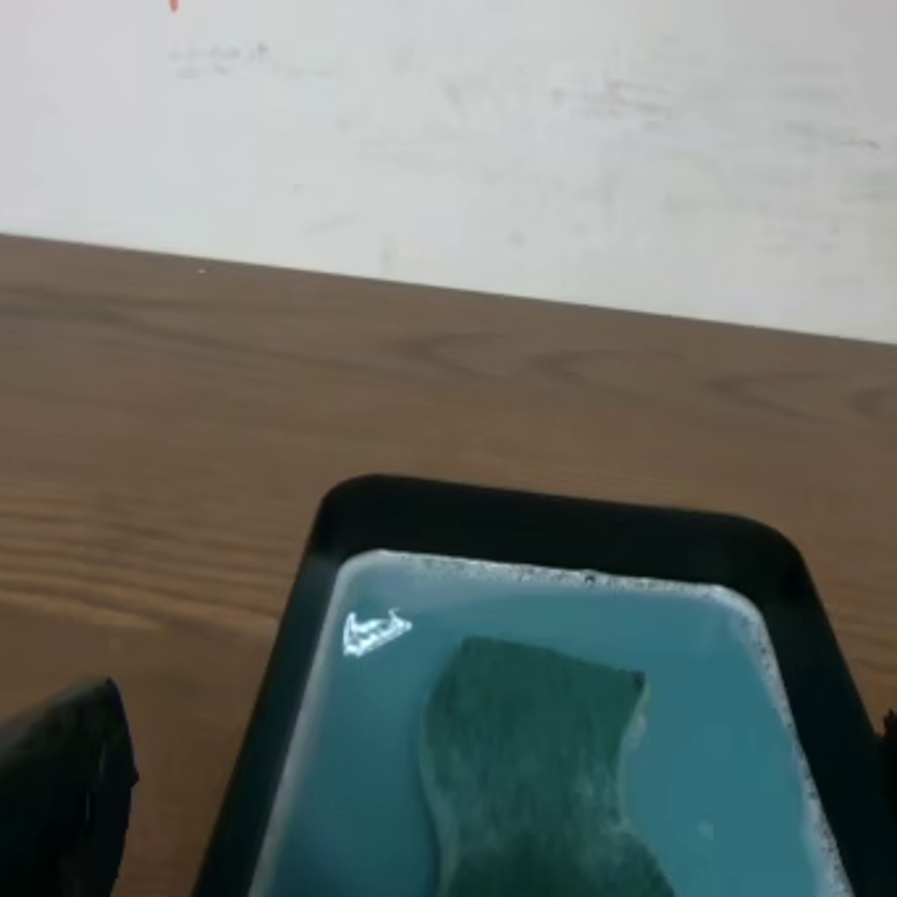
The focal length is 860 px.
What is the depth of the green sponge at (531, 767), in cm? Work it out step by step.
Actual span ~ 6.1 cm
Edge pixels: (420, 767), (620, 767)
Apparent span = 620 - 420 = 200 px
Distance from the camera = focal length * actual span / apparent span = 860 * 6.1 / 200 = 26.2 cm
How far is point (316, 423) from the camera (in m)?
0.442
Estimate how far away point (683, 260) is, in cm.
60.1
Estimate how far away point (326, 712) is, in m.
0.285
